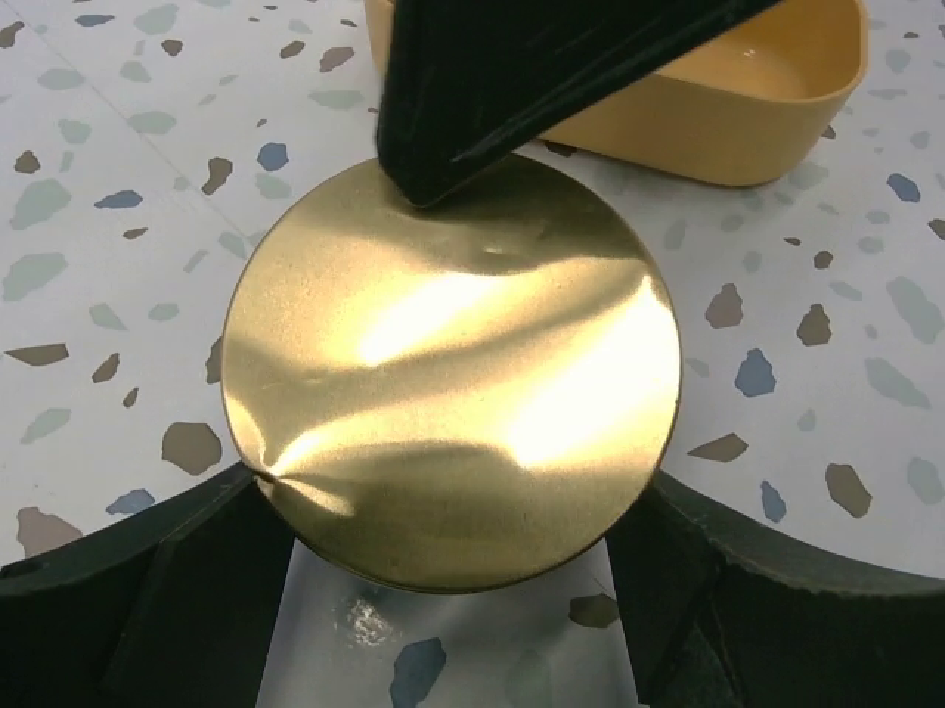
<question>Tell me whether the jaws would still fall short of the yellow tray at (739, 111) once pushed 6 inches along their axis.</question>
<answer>no</answer>
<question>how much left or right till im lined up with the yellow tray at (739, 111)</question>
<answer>right 3.7 inches</answer>
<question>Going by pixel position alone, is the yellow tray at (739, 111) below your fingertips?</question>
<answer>no</answer>
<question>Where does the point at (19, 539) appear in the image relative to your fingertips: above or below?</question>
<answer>below</answer>
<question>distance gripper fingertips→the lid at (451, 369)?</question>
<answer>2.1 inches</answer>
